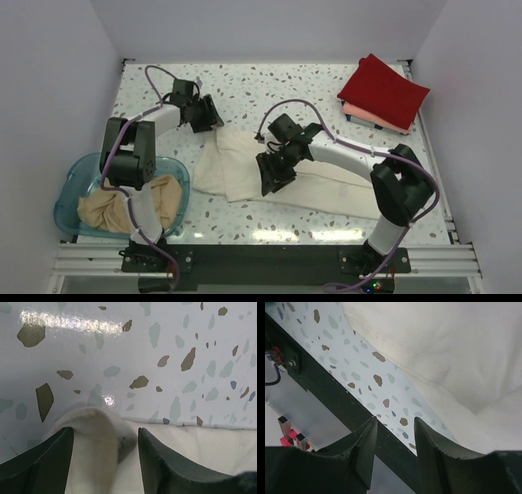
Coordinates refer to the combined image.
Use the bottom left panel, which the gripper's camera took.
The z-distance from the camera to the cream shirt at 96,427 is 15.0 centimetres.
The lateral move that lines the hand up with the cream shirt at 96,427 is 0.6 centimetres to the left.
